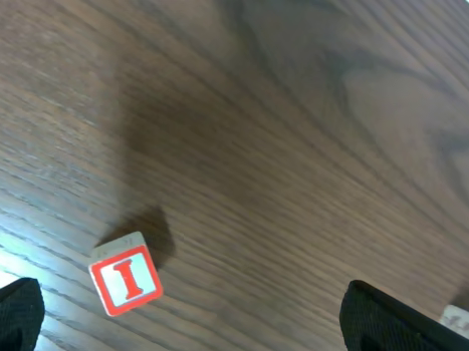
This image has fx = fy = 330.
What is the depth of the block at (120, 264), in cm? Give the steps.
Real size: about 3.7 cm
Edges: (111, 242), (137, 306)
Size in the image = sqrt((137 - 111)^2 + (306 - 242)^2) = 69 px
Depth = focal length * real size / size in the image = 330 * 3.7 / 69 = 17.7 cm
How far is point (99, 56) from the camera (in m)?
0.183
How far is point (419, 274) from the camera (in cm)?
24.9
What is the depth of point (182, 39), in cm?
19.3
